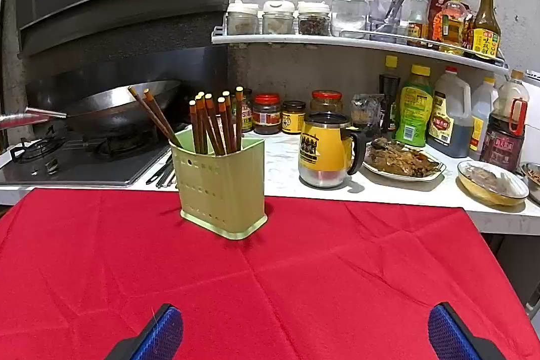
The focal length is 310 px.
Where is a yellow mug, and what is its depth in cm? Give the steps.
Location: (329, 157)
Opposite edges: (329, 187), (335, 112)
Apparent span = √((335 - 329)² + (187 - 112)²) = 75 px
Actual span ≈ 14.3 cm
Distance from the camera = focal length × actual span / apparent span = 310 × 14.3 / 75 = 59.1 cm
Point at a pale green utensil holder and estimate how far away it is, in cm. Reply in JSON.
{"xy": [220, 192], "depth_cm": 41.3}
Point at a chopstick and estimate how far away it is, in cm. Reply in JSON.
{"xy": [223, 103], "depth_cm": 29.8}
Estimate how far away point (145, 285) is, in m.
0.357
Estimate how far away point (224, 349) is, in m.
0.294
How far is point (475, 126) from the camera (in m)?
0.765
